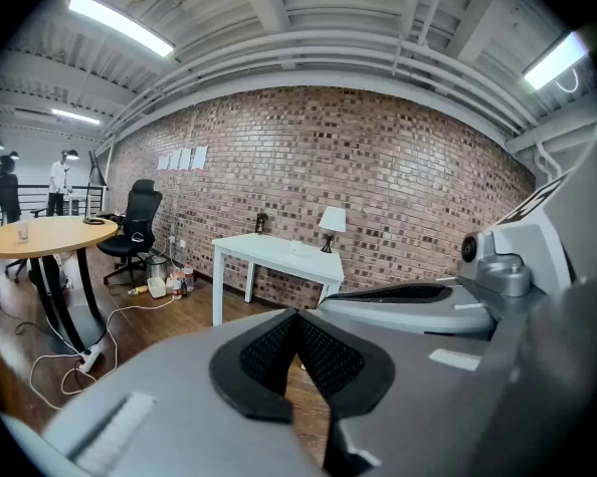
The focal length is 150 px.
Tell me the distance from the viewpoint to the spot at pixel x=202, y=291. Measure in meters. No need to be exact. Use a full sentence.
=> The spot at pixel x=202, y=291 has a depth from the camera of 1.51 m.
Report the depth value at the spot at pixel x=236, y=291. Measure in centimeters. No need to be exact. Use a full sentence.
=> The range from the camera to the spot at pixel x=236, y=291 is 161 cm.
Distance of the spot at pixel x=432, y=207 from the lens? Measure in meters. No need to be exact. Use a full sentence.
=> Along the camera's viewing axis, the spot at pixel x=432, y=207 is 1.10 m out.
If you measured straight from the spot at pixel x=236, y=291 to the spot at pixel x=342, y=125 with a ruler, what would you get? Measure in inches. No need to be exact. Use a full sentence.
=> Measured in 3D, the distance from the spot at pixel x=236, y=291 to the spot at pixel x=342, y=125 is 81 in.
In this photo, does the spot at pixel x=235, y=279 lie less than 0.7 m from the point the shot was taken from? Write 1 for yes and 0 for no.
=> 0
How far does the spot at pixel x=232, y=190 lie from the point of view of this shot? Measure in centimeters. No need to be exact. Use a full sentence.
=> From the viewpoint of this photo, the spot at pixel x=232, y=190 is 150 cm away.
